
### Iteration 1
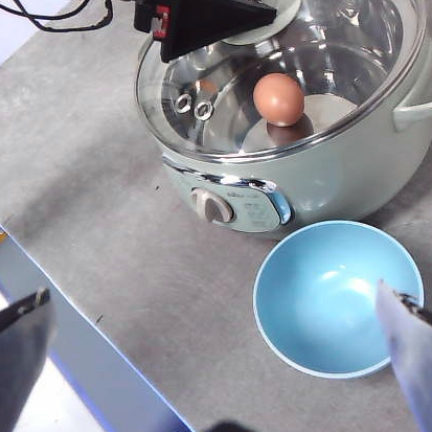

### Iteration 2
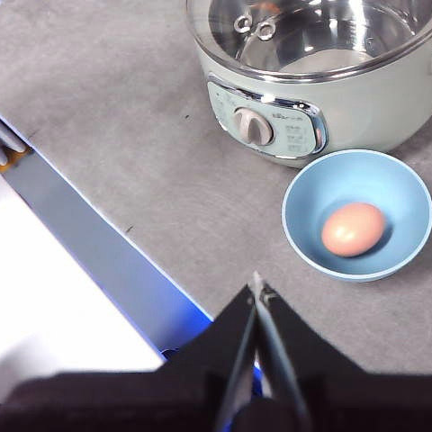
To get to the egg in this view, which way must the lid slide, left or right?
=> right
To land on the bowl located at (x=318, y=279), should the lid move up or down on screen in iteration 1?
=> down
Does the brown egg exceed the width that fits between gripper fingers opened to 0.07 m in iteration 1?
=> no
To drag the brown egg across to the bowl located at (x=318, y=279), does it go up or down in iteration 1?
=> down
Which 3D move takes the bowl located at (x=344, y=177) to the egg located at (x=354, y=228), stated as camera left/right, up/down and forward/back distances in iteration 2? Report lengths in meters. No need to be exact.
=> right by 0.00 m, down by 0.05 m and back by 0.03 m
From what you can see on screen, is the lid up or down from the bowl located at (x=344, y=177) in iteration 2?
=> up
